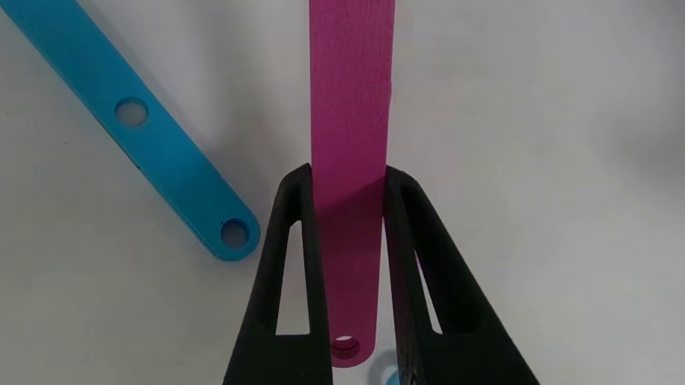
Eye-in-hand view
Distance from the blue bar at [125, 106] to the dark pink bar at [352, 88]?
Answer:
8.4 cm.
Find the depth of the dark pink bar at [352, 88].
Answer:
10.8 cm.
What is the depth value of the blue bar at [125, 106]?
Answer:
15.1 cm.
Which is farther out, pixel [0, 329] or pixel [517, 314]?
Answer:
Pixel [517, 314].
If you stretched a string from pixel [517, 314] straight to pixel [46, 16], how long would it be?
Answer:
20.8 cm.
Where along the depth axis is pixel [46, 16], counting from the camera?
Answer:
14.1 cm.
